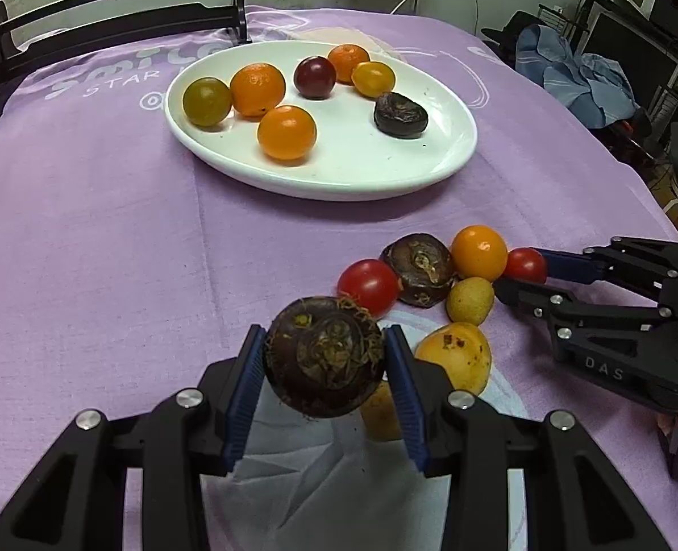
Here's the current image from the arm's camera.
How much distance separates the camera from pixel (519, 170)? No need to be exact.
Answer:
27cm
How much distance separates the camera from pixel (243, 71)? No need to be exact.
Answer:
23cm
How much distance separates the camera from pixel (224, 53)? No need to be exact.
Answer:
28cm
How much distance separates the camera from pixel (204, 129)? No need to be exact.
Answer:
23cm
How much distance separates the camera from pixel (146, 471)? No need to be exact.
Answer:
5cm
How much distance separates the camera from pixel (524, 187)? No need to be exact.
Answer:
26cm
Tell me the distance between pixel (183, 223) and pixel (224, 53). No need to be exact.
Answer:
21cm
Given 10cm, is pixel (183, 223) nearer the camera than that? Answer yes or no.
Answer:
No
